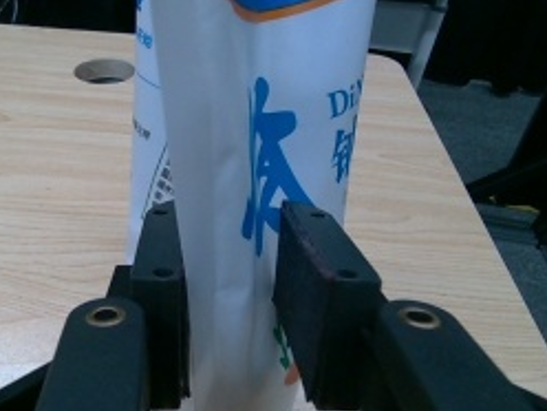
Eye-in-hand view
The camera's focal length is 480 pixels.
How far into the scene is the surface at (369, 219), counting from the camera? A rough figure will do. 271 millimeters.
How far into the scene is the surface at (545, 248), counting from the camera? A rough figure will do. 1330 millimeters.
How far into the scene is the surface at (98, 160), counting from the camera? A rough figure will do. 280 millimeters.
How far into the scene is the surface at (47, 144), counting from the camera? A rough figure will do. 285 millimeters.
